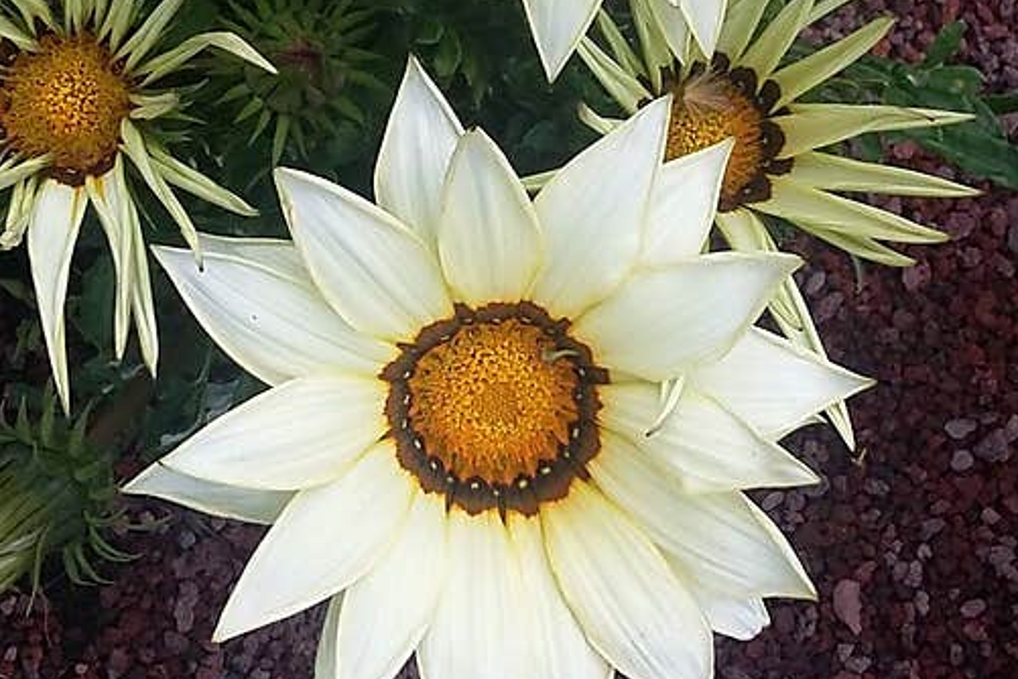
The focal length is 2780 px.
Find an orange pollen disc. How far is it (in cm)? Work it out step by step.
Pixel: (496, 407)
Edge pixels: (387, 399), (594, 413)
Size in the image = sqrt((594 - 387)**2 + (413 - 399)**2) = 207 px
Actual size ~ 2.3 cm
Distance from the camera = focal length * actual size / size in the image = 2780 * 2.3 / 207 = 30.9 cm
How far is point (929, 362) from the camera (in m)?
0.485
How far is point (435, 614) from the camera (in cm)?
30.7
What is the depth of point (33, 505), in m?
0.417
